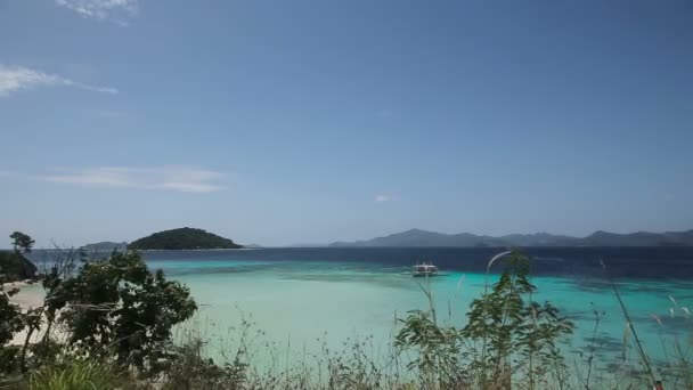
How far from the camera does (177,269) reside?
64.6 meters

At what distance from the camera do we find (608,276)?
91.7 inches

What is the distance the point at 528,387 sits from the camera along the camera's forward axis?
11.9 ft

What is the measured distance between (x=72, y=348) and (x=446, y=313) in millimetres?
18304

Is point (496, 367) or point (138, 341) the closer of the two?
point (496, 367)

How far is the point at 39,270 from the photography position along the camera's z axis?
5941mm

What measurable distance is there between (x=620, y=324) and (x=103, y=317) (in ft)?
64.6

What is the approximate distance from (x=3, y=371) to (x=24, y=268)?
3.86ft

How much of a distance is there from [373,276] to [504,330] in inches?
1874

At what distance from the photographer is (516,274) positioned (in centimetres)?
366

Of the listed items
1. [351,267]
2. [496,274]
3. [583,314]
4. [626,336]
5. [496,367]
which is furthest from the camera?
[351,267]

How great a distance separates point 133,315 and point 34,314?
1.11 metres

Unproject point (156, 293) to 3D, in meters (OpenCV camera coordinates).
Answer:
(-2.33, 1.21, 5.75)

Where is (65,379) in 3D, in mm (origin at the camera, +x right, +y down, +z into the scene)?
(-2284, 1496, 3807)

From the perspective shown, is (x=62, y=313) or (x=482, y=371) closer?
(x=482, y=371)

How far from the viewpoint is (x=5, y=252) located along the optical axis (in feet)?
18.3

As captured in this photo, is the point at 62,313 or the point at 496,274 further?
the point at 496,274

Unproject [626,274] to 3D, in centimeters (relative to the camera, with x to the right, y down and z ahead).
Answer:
(3156, 893, 5281)

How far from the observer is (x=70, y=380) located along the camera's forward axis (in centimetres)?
362

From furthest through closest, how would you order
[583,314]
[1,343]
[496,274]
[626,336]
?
[496,274] → [583,314] → [1,343] → [626,336]

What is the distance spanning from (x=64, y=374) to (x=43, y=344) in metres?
1.70

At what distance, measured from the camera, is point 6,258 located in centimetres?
559

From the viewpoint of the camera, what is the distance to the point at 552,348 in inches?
139
